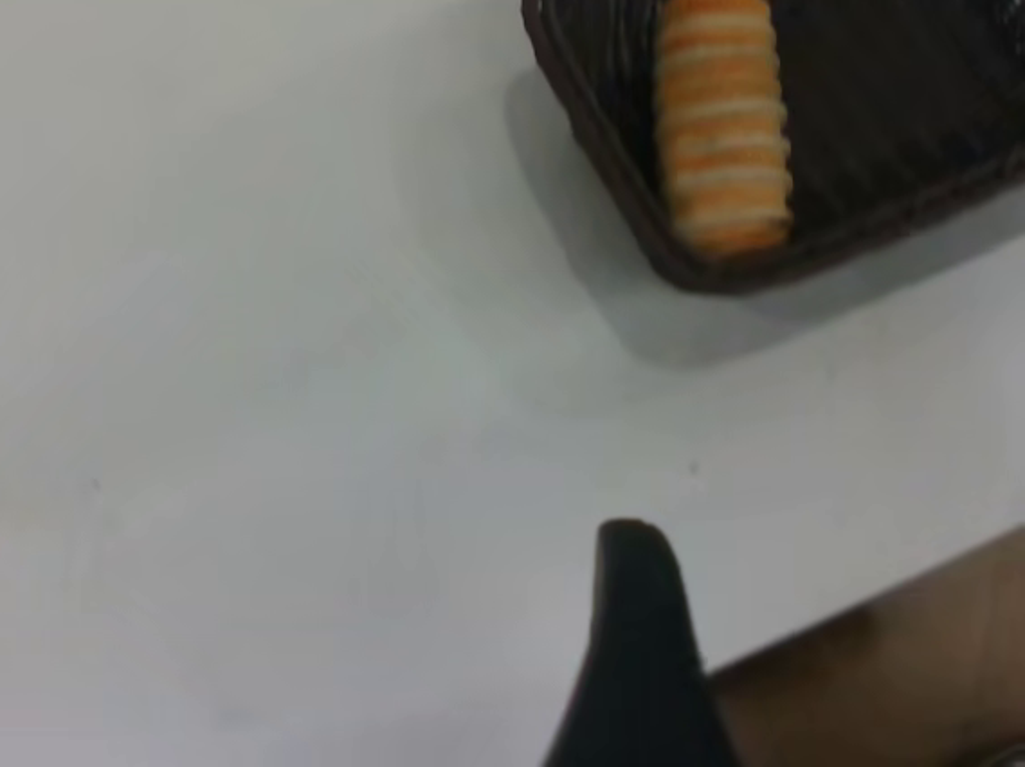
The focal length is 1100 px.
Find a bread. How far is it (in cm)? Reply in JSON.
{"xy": [723, 144], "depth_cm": 53.0}
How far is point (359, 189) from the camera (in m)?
0.60
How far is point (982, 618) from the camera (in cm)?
133.5
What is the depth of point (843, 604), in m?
0.52
